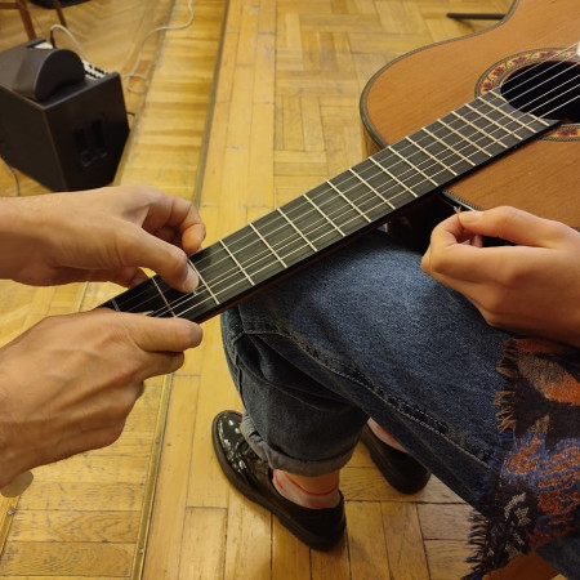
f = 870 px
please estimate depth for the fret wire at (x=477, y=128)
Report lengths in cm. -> approx. 88.4 centimetres
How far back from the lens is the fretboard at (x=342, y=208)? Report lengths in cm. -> approx. 82.1 centimetres
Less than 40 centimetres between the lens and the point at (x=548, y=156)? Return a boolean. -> false
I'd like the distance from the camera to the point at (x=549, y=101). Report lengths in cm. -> approx. 93.2 centimetres
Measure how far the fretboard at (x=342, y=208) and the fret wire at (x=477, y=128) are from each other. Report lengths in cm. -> approx. 17.8 centimetres
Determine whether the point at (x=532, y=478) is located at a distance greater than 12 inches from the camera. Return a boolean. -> true
